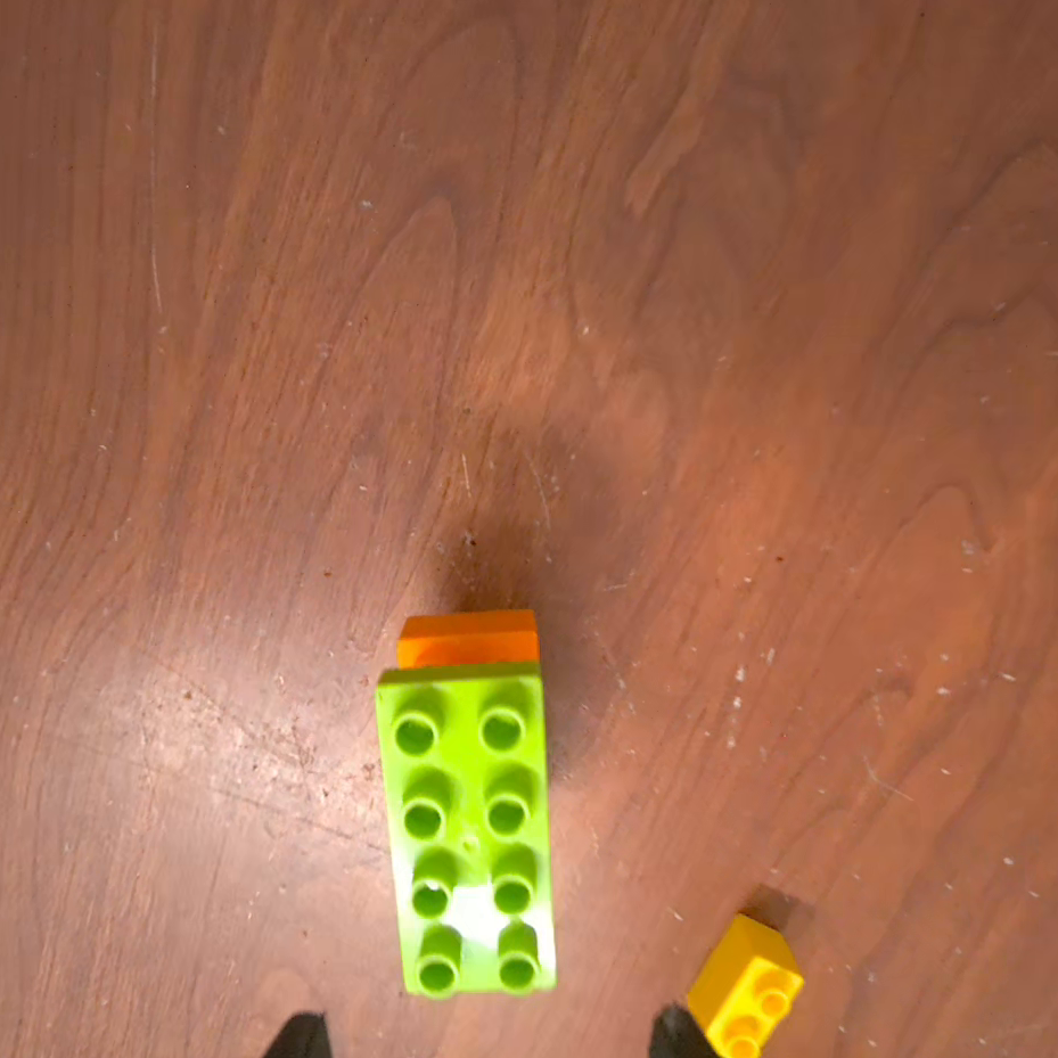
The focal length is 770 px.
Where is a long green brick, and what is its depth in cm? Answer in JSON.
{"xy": [460, 719], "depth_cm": 14.6}
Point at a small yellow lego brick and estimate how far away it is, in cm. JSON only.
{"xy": [749, 981], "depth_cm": 21.4}
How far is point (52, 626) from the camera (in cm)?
21.5
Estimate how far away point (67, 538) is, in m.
0.208
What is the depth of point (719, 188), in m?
0.184
